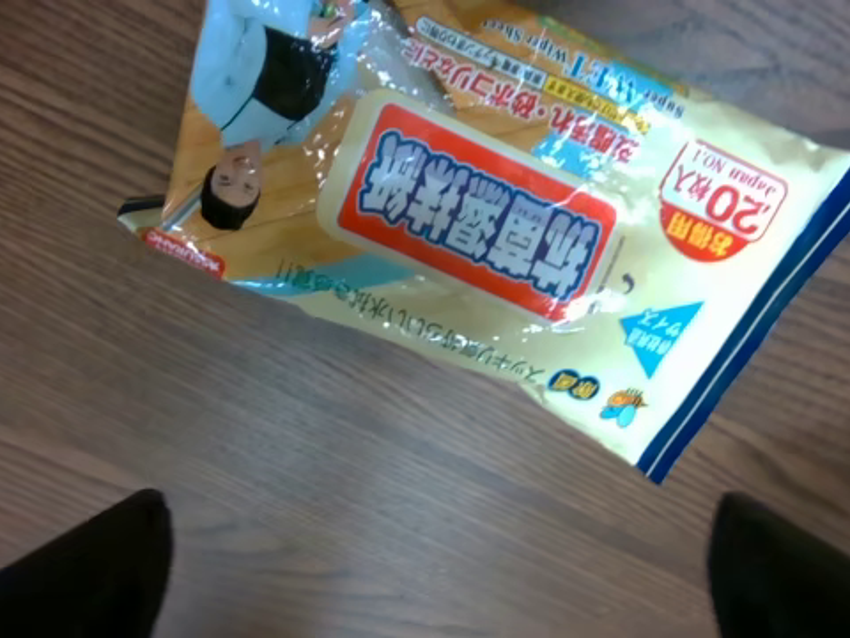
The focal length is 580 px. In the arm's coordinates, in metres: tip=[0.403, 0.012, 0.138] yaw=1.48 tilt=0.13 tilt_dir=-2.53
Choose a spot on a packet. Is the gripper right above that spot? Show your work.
Packet: at (457, 183)
Where the gripper would land: (454, 315)
Gap right in the image ≈ 0.000 m
Gap up in the image ≈ 0.041 m
Image right, in the arm's axes = (cos(yaw), sin(yaw)) = (cos(1.48), sin(1.48)) = (0.091, 0.996)
Image up, in the arm's axes = (-sin(yaw), cos(yaw)) = (-0.996, 0.091)
Move = gap right × image right + gap up × image up = 0.000 × (0.091, 0.996) + 0.041 × (-0.996, 0.091) = (-0.041, 0.004) m
Target = tip + move = (0.403, 0.012) + (-0.041, 0.004) = (0.362, 0.016) m
Distance to move = √((-0.041)² + 0.004²) = 0.041 m
Lined up (within 0.02 m)? 0.041 ≥ 0.02, so no
